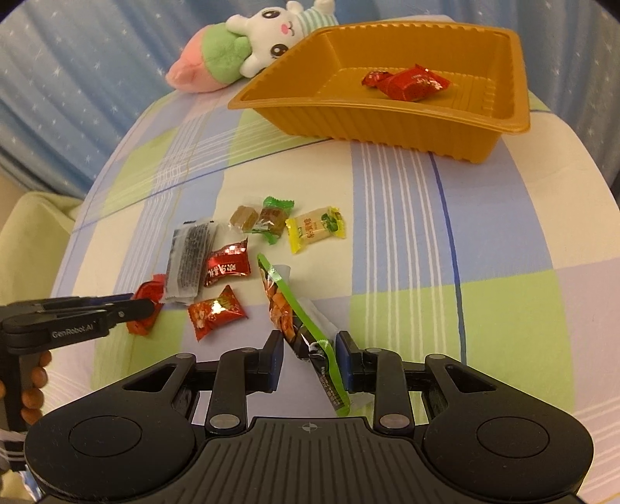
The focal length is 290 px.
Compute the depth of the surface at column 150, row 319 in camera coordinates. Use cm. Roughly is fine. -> Depth: 25 centimetres.
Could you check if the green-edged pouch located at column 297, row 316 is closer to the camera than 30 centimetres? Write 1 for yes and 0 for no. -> 1
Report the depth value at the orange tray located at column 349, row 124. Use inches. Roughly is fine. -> 9 inches from the camera.
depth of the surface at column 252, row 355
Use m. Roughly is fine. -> That's 0.10 metres.
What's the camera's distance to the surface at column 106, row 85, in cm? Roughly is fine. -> Depth: 60 centimetres.
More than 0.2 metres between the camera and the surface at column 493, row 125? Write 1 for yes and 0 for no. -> 0
